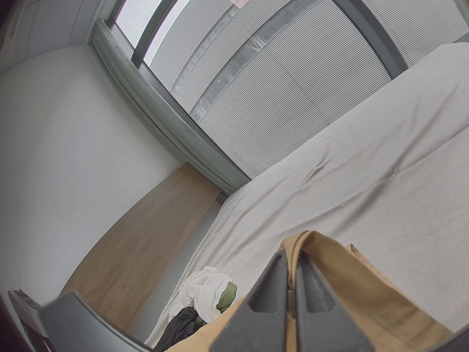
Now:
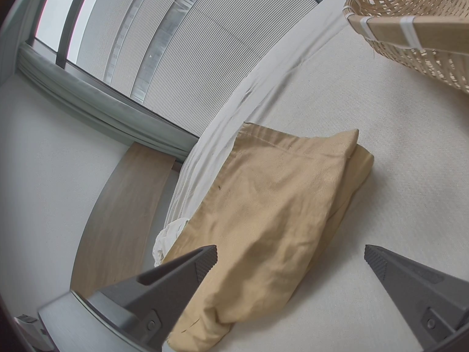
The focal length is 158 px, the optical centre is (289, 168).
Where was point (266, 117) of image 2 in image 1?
[351, 226]
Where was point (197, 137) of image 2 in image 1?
[248, 178]
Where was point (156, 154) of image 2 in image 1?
[204, 181]
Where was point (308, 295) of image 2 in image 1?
out of view
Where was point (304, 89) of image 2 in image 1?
[401, 218]
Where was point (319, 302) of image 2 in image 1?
out of view
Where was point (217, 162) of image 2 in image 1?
[278, 239]
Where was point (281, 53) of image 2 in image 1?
[359, 134]
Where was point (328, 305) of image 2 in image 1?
out of view
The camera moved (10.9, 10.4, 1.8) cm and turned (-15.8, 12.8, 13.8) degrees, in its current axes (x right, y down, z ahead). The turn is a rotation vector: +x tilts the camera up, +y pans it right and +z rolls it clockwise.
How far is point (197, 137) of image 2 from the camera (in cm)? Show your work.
Same point in image 1: (248, 178)
Lens distortion: too large to triangulate
Depth by eye ≈ 115.1 cm
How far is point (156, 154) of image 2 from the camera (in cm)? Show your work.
Same point in image 1: (204, 181)
Lens distortion: too large to triangulate
Depth by eye ≈ 104.8 cm
